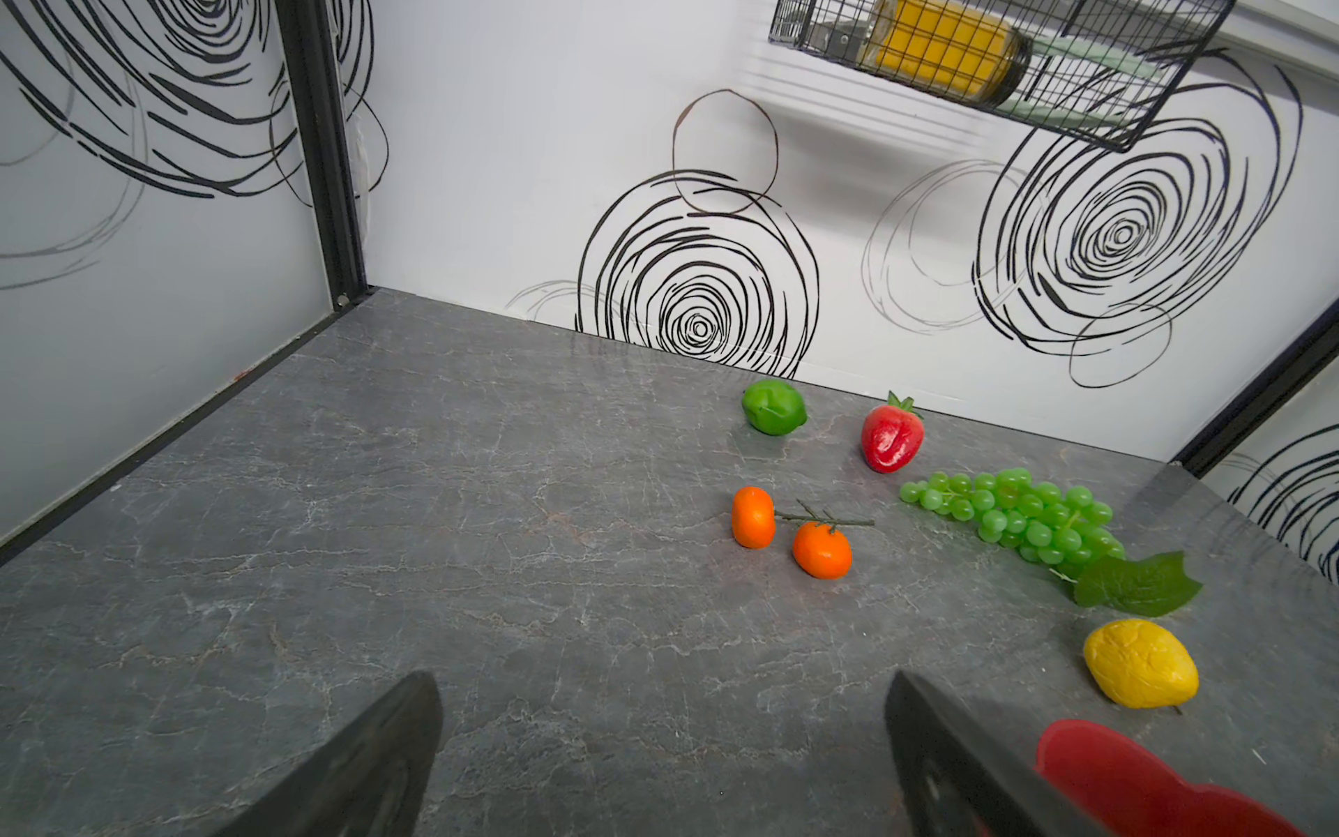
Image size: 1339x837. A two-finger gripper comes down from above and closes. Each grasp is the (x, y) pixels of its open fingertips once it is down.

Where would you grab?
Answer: [[735, 402], [807, 426]]

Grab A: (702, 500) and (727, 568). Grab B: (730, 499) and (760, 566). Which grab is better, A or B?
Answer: B

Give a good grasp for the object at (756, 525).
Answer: [[713, 513], [782, 550]]

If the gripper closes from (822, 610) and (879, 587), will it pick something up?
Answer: No

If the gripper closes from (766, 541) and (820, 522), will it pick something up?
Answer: No

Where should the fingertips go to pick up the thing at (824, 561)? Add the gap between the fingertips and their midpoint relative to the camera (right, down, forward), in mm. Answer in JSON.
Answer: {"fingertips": [[781, 548], [854, 568]], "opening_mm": 58, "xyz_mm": [117, 95, 359]}

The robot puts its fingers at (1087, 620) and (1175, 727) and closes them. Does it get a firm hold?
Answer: Yes

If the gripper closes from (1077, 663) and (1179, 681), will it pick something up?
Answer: Yes

